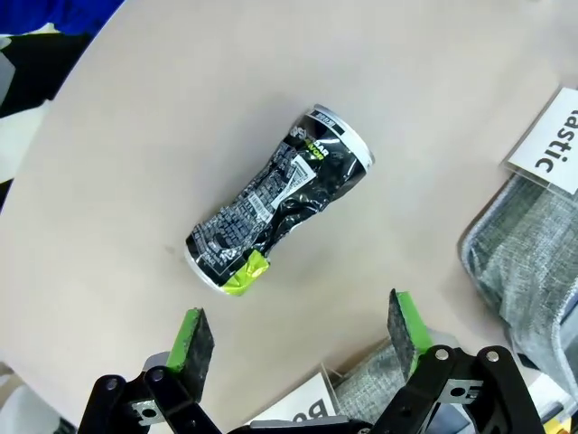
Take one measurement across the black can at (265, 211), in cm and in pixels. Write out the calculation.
Real size ≈ 13.0 cm
Edges: (200, 278), (350, 127)
Size in the image = √((350 - 200)² + (278 - 127)²) = 213 px
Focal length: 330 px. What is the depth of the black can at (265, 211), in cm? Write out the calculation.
Depth = focal length × real size / size in the image = 330 × 13.0 / 213 = 20.1 cm
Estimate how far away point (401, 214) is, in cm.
24.6
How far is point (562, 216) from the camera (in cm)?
17.1
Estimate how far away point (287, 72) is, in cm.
22.1
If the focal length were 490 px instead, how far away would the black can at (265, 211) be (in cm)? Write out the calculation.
Depth = focal length × real size / size in the image = 490 × 13.0 / 213 = 29.9 cm
